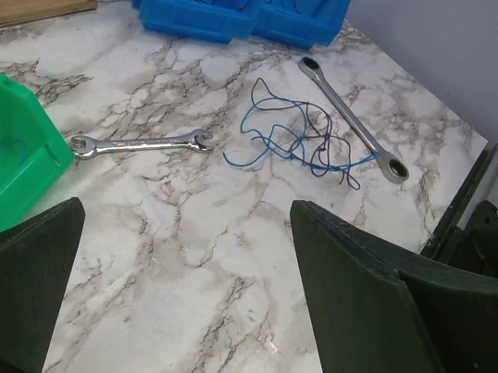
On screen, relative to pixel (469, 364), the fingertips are higher.
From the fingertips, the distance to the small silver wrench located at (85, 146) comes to 21.9 cm.
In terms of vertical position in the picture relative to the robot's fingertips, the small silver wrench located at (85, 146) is further up.
